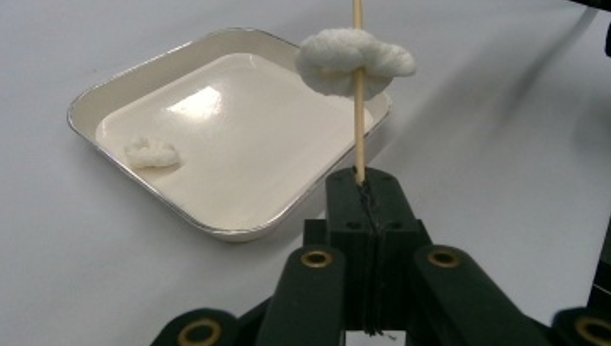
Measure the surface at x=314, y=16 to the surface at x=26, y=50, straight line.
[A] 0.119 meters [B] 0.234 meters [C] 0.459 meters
B
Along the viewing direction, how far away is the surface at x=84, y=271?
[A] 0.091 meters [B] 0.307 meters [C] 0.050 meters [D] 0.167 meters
D
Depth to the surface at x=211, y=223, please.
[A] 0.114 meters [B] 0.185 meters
B
